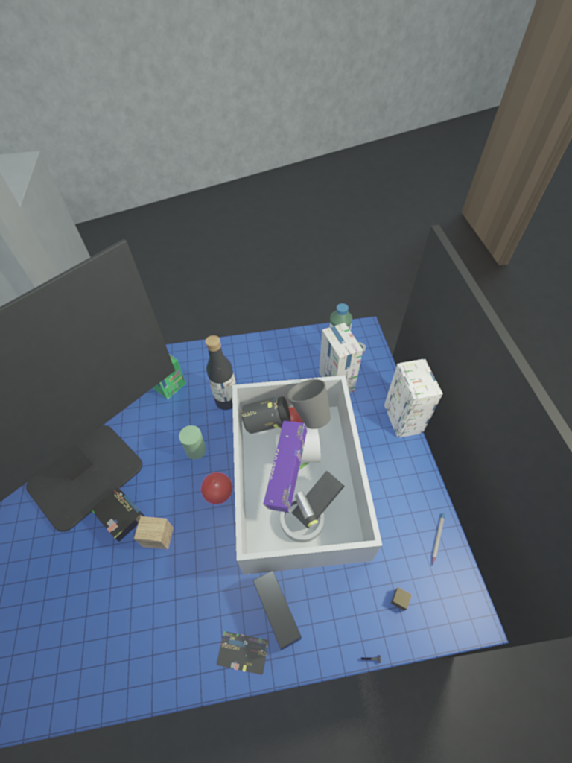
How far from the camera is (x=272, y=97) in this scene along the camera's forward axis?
2.735 m

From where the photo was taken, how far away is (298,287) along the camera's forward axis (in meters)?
2.349

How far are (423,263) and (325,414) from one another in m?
0.510

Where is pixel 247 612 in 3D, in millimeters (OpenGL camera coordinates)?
(-73, -439, -805)

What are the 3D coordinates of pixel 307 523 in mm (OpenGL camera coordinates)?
(42, -283, -842)

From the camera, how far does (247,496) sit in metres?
0.934

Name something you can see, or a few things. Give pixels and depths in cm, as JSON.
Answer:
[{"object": "box", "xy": [118, 514], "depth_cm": 88.8}, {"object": "bottle", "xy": [220, 374], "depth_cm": 95.3}]

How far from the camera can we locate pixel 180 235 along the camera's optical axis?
2.645 meters

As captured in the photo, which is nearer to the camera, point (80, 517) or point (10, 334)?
point (10, 334)

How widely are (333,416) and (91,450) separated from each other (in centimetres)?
58.4

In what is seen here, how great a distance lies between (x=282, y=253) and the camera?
2526 millimetres

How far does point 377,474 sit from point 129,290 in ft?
2.131

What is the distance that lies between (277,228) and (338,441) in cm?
201.0

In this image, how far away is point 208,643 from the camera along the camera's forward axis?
0.776 metres

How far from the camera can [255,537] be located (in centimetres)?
88.2

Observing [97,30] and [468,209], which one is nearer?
[97,30]

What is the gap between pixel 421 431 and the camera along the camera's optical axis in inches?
39.82

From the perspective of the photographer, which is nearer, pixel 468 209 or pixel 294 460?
pixel 294 460
